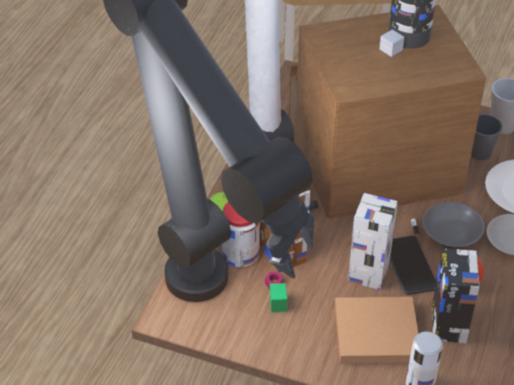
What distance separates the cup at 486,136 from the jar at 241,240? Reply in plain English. They're about 0.63 meters apart.
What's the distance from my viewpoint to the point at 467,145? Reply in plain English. Estimated at 2.30 meters.
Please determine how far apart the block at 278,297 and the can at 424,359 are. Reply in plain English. ~0.33 meters
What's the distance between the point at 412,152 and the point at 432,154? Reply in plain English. Approximately 0.05 meters.
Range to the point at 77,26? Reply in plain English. Roughly 4.07 meters from the viewpoint.
